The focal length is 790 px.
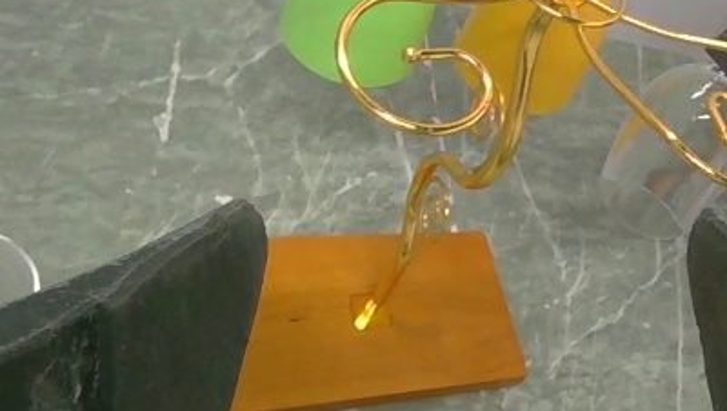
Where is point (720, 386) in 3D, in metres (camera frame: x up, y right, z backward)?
(-0.030, 0.058, -0.123)

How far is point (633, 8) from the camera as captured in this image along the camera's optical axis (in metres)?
0.819

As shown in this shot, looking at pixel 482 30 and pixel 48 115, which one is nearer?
pixel 482 30

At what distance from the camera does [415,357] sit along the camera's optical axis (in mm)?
543

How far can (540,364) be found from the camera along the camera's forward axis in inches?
23.18

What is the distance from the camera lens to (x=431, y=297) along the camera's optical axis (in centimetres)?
57.2

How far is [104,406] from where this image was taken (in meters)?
0.101

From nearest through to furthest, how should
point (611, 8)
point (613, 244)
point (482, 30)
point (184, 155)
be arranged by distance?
point (611, 8)
point (482, 30)
point (184, 155)
point (613, 244)

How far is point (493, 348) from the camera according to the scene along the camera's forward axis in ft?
1.844

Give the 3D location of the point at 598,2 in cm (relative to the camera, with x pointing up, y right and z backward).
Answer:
(8.6, 10.0, -31.6)

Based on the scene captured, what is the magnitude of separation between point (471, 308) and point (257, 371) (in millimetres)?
159

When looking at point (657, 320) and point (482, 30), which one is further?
point (657, 320)

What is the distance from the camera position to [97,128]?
597 millimetres

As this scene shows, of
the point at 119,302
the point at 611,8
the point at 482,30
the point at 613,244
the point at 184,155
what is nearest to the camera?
the point at 119,302

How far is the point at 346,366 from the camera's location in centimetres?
52.6

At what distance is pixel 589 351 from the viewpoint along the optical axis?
0.607 metres

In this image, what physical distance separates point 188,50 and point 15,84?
0.127 m

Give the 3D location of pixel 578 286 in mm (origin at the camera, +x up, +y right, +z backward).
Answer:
(-67, 179, -639)

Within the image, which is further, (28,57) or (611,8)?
(28,57)

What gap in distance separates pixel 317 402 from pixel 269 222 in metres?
0.143

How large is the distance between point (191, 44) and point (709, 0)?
55.1 centimetres

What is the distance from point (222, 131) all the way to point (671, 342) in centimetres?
40.1

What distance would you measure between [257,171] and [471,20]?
0.225 metres
